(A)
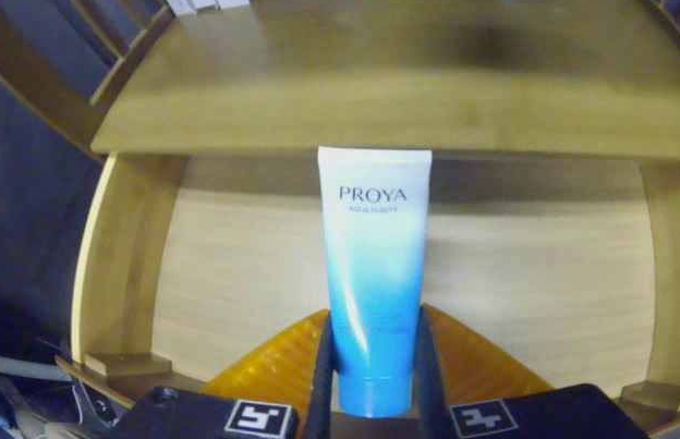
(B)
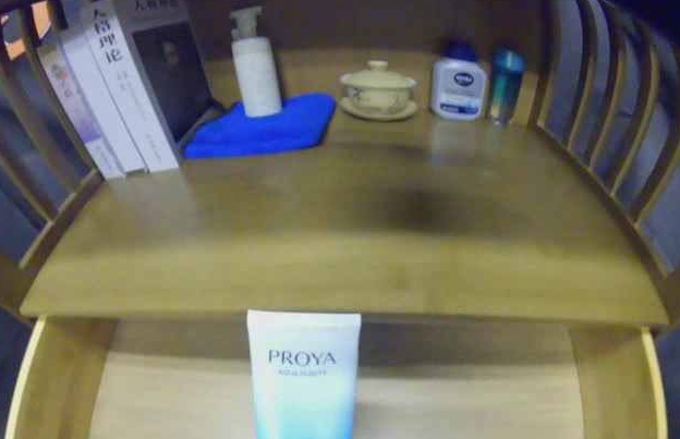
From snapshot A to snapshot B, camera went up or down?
up
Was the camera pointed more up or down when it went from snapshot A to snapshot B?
up
